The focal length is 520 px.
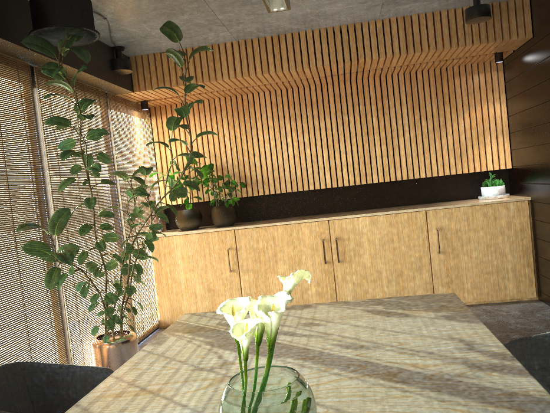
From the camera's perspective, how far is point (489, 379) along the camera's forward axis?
1946 millimetres

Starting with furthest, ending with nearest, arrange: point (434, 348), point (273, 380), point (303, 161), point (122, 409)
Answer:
point (303, 161), point (434, 348), point (122, 409), point (273, 380)

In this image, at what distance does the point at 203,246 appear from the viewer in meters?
6.92

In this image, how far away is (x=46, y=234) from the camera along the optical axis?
4.70 meters

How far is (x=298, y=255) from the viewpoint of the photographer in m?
6.76

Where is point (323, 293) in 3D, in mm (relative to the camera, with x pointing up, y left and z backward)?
(-1124, -625, -6737)

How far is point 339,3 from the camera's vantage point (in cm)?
529

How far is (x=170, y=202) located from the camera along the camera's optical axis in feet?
24.9

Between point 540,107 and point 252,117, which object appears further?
point 252,117

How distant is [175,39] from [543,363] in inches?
152

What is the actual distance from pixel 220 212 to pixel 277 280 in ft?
3.90

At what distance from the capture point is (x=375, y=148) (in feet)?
24.1

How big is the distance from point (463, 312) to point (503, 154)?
15.4 feet

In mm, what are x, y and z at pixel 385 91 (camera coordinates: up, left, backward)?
(1555, -1504, -7091)

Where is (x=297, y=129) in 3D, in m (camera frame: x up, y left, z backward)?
(1.10, -0.32, -7.48)

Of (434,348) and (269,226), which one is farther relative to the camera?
(269,226)

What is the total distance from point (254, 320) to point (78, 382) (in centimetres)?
183

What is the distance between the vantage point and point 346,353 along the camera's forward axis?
95.1 inches

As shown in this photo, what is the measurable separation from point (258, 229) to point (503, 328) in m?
3.11

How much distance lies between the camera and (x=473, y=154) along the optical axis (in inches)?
282

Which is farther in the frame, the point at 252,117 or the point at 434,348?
the point at 252,117

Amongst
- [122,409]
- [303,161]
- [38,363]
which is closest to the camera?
[122,409]

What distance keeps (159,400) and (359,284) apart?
482cm
